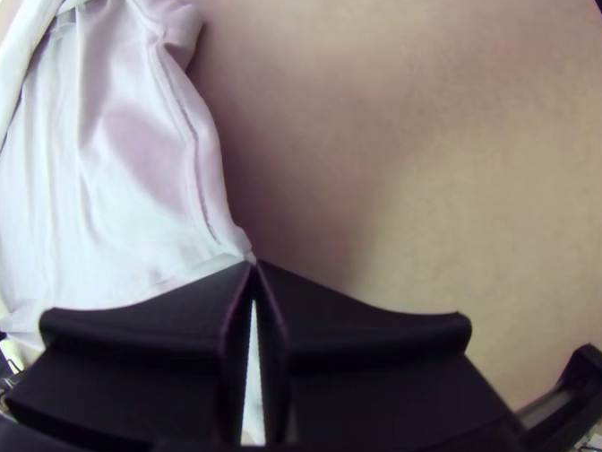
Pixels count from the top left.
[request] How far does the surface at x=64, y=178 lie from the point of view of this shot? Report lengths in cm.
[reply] 20.1 centimetres.
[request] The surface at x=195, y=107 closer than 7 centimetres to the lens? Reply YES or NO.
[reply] NO.
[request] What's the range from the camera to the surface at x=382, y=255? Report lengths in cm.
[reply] 15.0 centimetres.
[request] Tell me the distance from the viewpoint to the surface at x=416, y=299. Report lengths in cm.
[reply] 15.1 centimetres.
